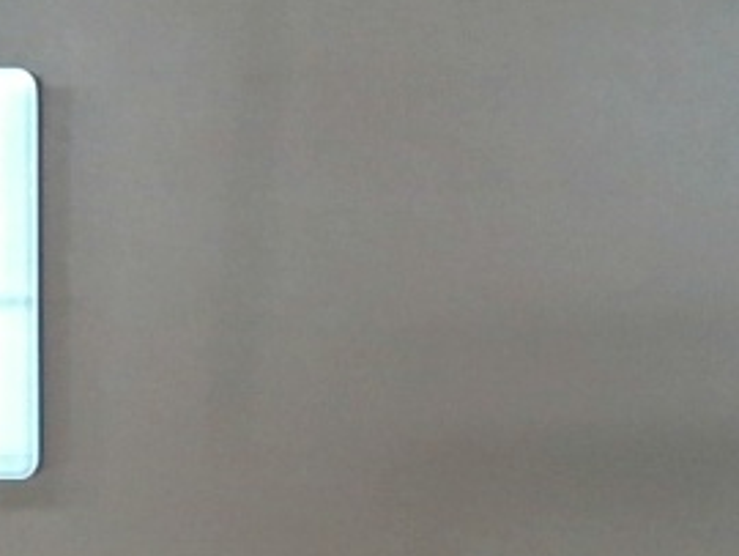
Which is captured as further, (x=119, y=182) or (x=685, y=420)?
(x=685, y=420)

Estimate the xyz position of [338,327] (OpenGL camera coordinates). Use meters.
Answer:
(-0.019, -0.030, -0.635)

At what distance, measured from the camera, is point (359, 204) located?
2.068 feet

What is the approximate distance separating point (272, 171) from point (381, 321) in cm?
11.0

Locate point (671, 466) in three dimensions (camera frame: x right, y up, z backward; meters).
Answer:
(0.186, -0.117, -0.662)

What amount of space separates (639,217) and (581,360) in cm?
9.2

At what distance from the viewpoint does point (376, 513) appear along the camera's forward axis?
645mm

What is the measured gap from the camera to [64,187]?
0.612 metres

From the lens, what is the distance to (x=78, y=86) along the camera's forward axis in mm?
609

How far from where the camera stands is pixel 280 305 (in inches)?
24.81

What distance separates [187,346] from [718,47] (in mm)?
363

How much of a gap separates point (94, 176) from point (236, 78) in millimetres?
101

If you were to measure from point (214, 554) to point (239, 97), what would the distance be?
27.4cm

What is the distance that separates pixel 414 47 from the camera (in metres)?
0.627

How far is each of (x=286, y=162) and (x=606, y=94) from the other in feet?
0.638

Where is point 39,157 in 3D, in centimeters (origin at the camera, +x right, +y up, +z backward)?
(-19.2, 7.0, -60.9)

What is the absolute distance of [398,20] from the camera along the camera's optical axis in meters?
0.625

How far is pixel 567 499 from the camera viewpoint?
0.657 m

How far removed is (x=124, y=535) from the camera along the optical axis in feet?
2.069
